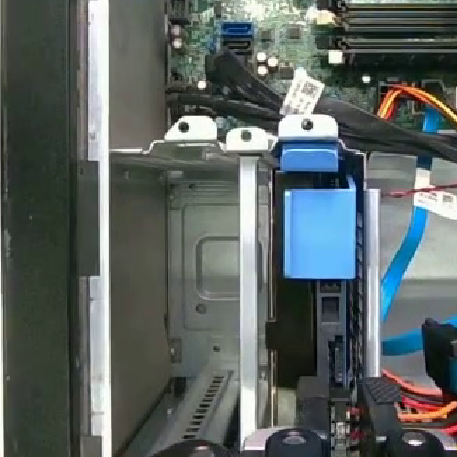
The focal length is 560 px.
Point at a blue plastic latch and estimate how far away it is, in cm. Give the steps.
Position in the image: (320, 216)
Endpoints: (320, 189), (320, 278)
Size in the image = 278 - 189 = 89 px
True size: about 2.6 cm
Depth = focal length * true size / size in the image = 560 * 2.6 / 89 = 16.4 cm
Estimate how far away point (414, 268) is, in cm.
32.0
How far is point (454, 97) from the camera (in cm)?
28.4
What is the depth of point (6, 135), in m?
0.147
